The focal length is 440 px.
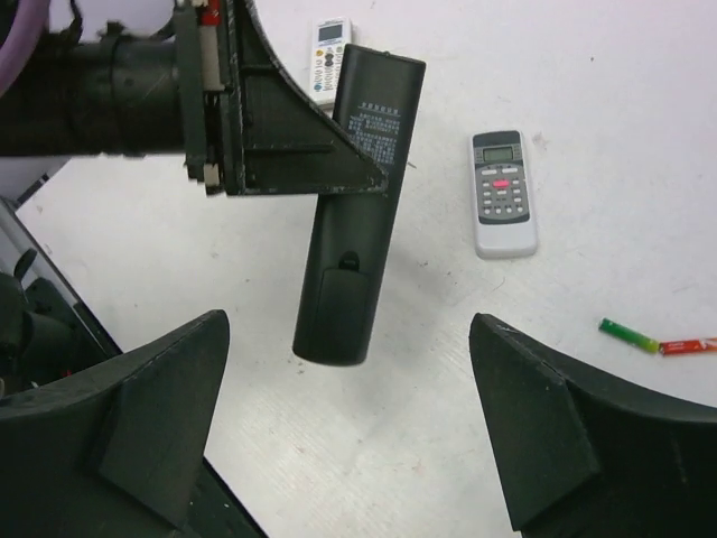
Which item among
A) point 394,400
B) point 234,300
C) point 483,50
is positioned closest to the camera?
point 394,400

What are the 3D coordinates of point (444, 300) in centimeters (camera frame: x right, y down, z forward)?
(8.0, 3.0, 40.0)

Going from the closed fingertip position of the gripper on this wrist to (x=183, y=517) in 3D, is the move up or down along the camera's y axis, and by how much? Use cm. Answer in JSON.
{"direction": "down", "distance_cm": 4.6}

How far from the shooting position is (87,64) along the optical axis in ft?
0.668

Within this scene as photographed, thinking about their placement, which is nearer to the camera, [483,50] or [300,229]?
[300,229]

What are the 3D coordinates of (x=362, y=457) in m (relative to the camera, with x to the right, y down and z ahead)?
(0.005, 0.158, 0.366)

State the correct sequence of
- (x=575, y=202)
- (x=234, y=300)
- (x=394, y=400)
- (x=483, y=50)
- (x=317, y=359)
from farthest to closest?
(x=483, y=50) > (x=234, y=300) > (x=575, y=202) > (x=394, y=400) > (x=317, y=359)

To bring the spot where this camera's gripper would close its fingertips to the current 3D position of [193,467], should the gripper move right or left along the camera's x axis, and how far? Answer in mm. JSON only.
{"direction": "left", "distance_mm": 41}

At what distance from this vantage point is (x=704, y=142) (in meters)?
0.399

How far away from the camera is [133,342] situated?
45.9 centimetres

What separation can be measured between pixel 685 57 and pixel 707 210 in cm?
17.3

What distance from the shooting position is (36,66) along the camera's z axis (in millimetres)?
200

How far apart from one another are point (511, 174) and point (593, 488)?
376mm

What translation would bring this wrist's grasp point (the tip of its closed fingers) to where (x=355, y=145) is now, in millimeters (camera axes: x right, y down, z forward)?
(3, -84, 86)

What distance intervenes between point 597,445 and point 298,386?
0.351 m

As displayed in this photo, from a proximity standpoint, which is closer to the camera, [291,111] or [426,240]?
[291,111]

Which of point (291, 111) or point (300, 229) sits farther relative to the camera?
point (300, 229)

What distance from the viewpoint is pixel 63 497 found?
67mm

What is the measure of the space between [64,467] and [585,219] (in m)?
0.424

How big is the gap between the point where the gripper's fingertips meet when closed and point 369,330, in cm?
11.8

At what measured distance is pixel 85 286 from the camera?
502 mm

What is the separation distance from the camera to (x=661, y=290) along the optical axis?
36.1 centimetres

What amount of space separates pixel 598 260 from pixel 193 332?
36.7 centimetres

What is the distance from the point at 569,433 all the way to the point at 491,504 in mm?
299

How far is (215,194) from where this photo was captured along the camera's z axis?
232mm

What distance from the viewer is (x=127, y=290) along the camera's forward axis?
0.485 metres

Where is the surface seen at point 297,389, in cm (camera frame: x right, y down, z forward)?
(-5.3, 11.1, 40.1)
